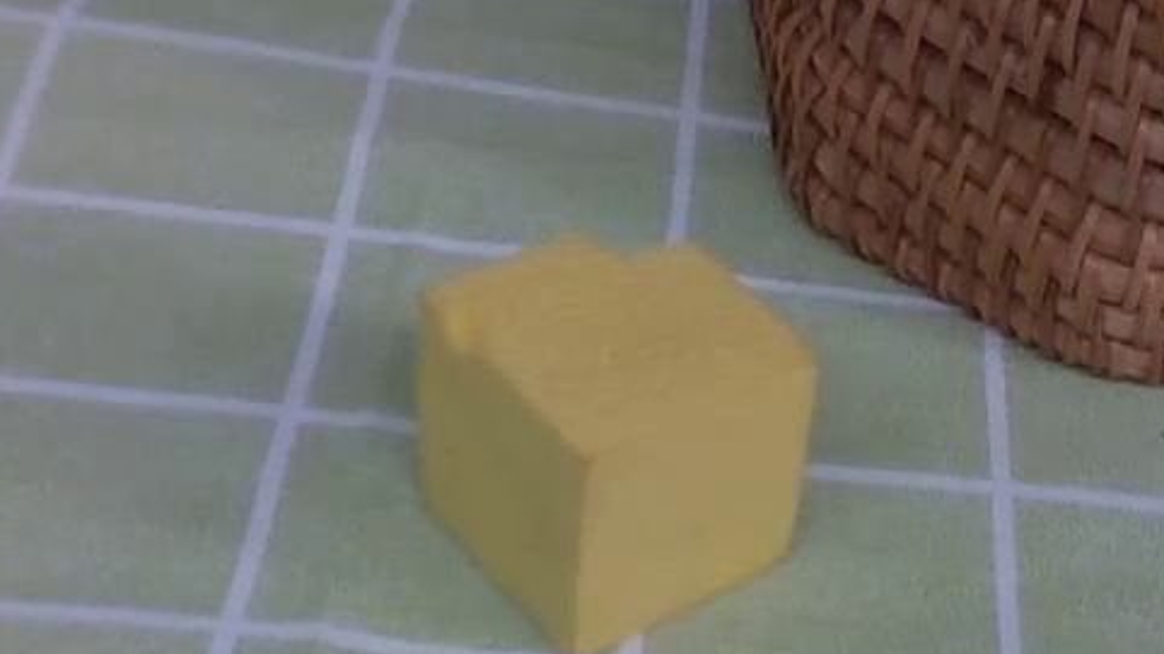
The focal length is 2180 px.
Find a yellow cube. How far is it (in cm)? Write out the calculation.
Position in the image: (609, 375)
Endpoints: (532, 250), (703, 599)
Apparent size = sqrt((703 - 532)**2 + (599 - 250)**2) = 389 px
Real size ~ 4.8 cm
Depth = focal length * real size / apparent size = 2180 * 4.8 / 389 = 26.9 cm
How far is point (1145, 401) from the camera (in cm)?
32.8
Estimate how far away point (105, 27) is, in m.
0.35
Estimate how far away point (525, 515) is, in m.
0.26
